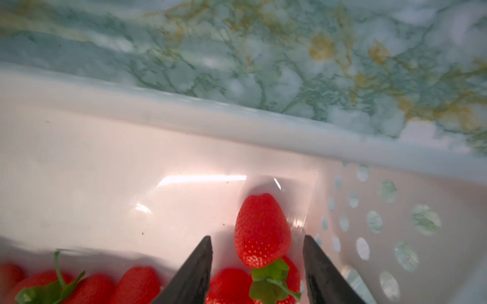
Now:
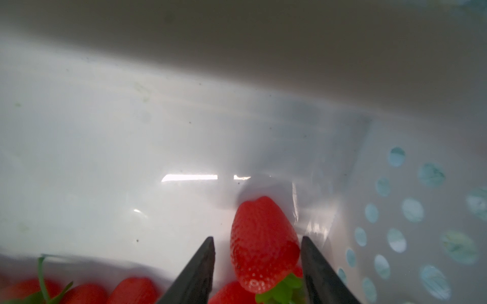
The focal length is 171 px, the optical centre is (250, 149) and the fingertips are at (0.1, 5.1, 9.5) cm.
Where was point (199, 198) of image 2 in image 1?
[197, 195]
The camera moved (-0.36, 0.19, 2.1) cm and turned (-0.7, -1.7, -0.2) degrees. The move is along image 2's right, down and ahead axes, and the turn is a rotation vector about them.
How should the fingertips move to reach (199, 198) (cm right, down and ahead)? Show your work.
Same point in image 1: (197, 195)
Lens distortion: small
Corrected for the turn = (197, 195) rotated by (0.7, 1.7, 0.2) degrees = (203, 192)
Parallax in y = 192 - 198 = -6 px, too small to triangulate
Depth by eye ~ 10.6 cm
Right of the camera ~ -3.2 cm
Down from the camera ~ 2.8 cm
Offset = (right, down, depth) - fingertips = (-3.2, 2.8, 10.6) - (0.1, 5.1, 9.5) = (-3.3, -2.3, 1.1) cm
Between the fingers? no
